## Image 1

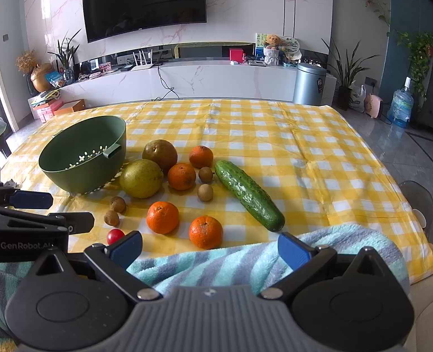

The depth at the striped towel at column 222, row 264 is 17.2 cm.
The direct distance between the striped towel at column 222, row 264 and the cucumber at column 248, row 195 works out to 14.0 cm.
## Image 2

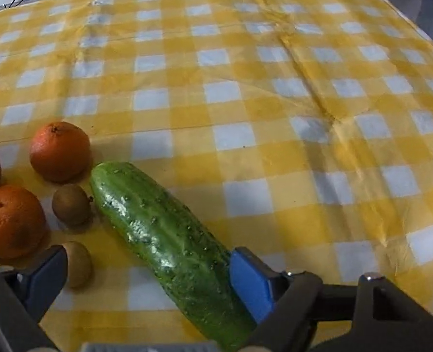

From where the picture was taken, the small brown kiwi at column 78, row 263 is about 18.5 cm away.
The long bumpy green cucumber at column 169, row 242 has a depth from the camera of 18.0 cm.
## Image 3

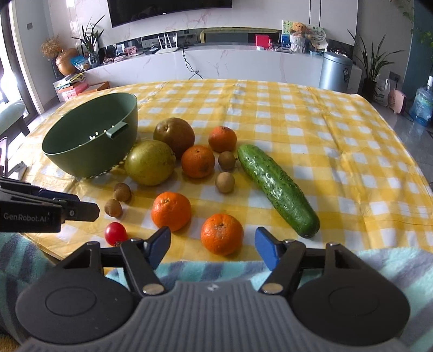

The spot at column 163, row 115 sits 42.9 cm from the camera.
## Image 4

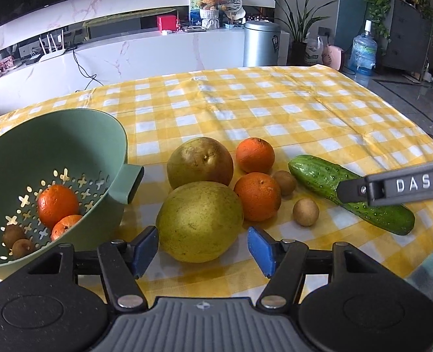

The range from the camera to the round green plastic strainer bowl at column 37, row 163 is 24.0 cm.
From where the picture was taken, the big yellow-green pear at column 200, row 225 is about 16.1 cm away.
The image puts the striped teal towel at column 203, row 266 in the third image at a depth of 16.2 cm.
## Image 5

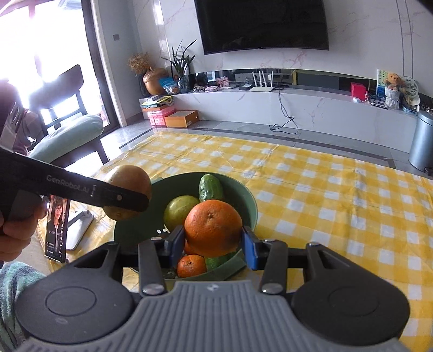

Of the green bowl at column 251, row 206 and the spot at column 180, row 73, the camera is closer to the green bowl at column 251, row 206.
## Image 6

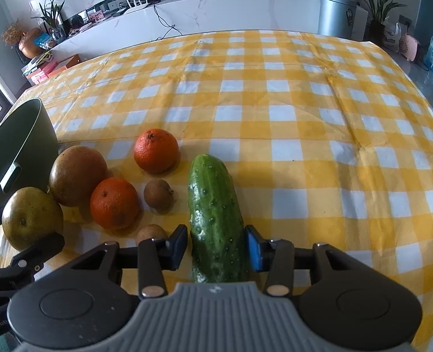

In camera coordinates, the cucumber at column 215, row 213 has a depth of 12.9 cm.
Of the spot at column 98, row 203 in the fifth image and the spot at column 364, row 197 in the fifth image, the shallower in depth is the spot at column 98, row 203 in the fifth image.
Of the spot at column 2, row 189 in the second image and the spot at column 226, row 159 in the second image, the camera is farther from the spot at column 226, row 159 in the second image.
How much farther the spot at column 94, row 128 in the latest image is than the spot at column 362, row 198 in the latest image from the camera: 10.5 cm.
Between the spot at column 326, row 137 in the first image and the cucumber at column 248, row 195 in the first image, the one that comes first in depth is the cucumber at column 248, row 195 in the first image.
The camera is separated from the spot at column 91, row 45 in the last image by 137.9 cm.
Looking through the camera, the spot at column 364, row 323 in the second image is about 6.9 cm away.
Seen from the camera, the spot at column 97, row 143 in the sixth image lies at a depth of 25.0 cm.
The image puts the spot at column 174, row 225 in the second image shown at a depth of 18.6 cm.
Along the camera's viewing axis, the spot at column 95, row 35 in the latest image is 130.2 cm out.
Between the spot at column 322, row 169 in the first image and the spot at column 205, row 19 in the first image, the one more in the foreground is the spot at column 322, row 169 in the first image.
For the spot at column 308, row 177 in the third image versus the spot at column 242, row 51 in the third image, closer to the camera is the spot at column 308, row 177 in the third image.
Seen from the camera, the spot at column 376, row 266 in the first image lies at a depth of 6.2 cm.
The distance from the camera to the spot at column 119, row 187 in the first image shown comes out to 35.7 cm.
